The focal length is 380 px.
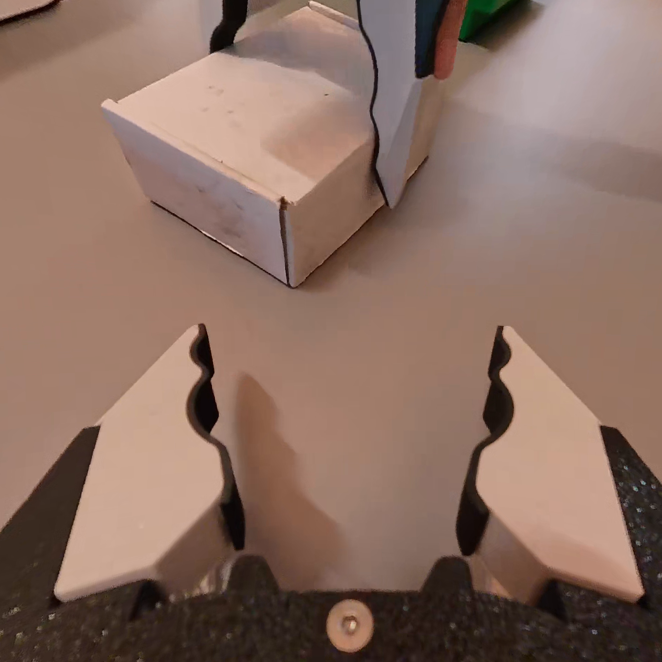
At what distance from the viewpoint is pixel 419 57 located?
0.541 ft

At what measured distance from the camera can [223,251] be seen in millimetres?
220

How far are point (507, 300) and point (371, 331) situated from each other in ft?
0.265

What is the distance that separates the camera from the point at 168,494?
0.071 meters

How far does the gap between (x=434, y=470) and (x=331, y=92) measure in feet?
0.639

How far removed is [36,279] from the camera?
0.204 metres

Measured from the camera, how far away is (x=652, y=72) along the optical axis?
0.361 meters

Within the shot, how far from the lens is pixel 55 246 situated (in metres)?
0.216

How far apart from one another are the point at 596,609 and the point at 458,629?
0.074 feet

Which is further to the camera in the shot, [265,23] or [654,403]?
[265,23]

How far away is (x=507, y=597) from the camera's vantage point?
0.205ft

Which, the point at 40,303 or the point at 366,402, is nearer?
the point at 366,402

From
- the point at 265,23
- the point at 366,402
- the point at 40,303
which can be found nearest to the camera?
the point at 366,402

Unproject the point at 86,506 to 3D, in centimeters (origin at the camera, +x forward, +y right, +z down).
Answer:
(6.9, -4.4, 3.2)

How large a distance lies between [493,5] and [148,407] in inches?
16.37

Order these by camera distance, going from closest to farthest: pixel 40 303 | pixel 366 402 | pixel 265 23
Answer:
pixel 366 402
pixel 40 303
pixel 265 23

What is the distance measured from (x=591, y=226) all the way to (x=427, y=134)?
121 mm

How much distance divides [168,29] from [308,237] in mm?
280

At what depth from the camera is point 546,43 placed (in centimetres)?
37.9

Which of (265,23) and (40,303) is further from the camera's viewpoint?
(265,23)

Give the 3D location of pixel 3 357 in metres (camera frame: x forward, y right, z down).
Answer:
(0.180, -0.145, 0.013)

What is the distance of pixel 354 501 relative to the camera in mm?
151

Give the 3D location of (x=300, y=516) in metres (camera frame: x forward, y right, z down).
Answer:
(0.147, -0.011, 0.074)
